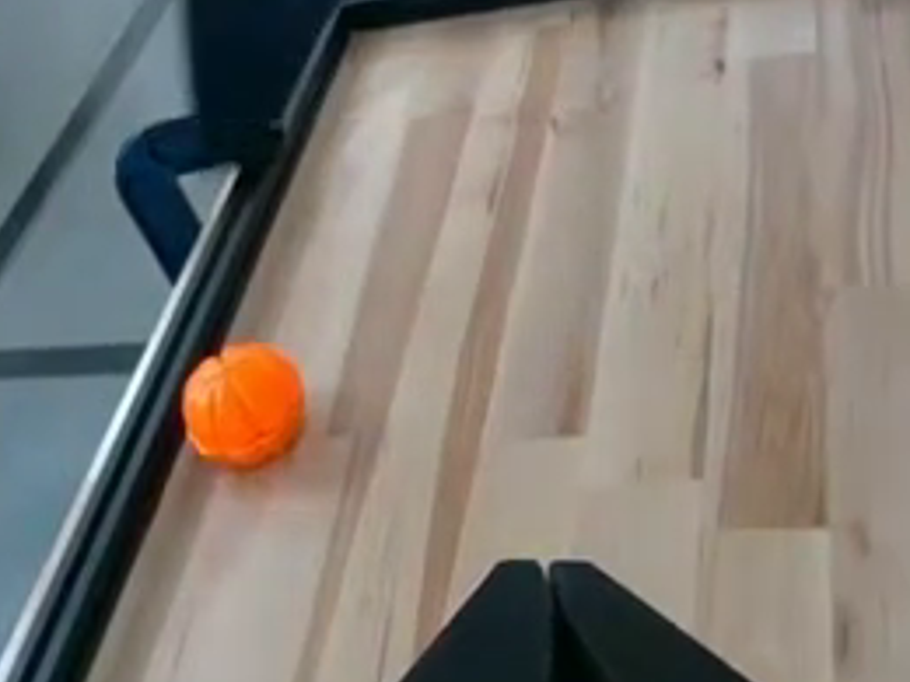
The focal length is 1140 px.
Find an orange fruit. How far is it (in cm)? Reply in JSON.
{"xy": [246, 382], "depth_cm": 46.9}
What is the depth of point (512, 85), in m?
0.619
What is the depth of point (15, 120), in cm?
256.9
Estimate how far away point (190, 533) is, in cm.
47.5
